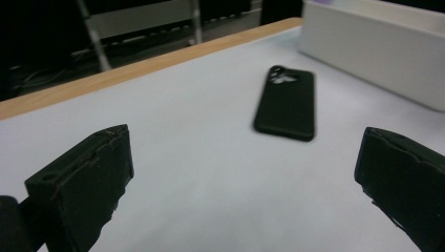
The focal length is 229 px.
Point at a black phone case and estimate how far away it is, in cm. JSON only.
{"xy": [286, 103], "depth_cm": 31.7}
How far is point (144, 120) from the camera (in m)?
0.307
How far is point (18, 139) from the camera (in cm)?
28.0
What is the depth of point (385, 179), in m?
0.076
